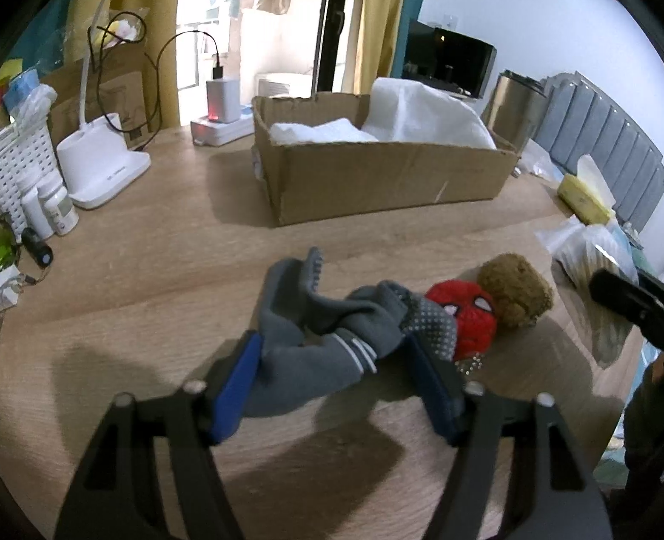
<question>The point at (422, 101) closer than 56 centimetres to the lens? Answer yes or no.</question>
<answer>Yes.</answer>
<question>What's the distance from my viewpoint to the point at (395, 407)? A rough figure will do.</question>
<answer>I'd estimate 11 centimetres.</answer>
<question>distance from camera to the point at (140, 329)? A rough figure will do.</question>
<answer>Depth: 12 centimetres.</answer>
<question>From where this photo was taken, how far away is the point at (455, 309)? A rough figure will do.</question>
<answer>It's roughly 12 centimetres from the lens.</answer>
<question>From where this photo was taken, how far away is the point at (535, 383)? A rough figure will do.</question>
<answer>It's 12 centimetres away.</answer>
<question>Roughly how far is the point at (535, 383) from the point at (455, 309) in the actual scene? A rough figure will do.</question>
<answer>I'd say 9 centimetres.</answer>
